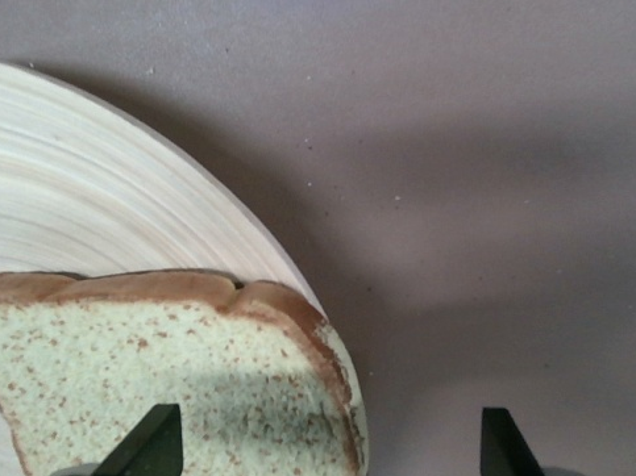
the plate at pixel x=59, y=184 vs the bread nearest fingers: bread
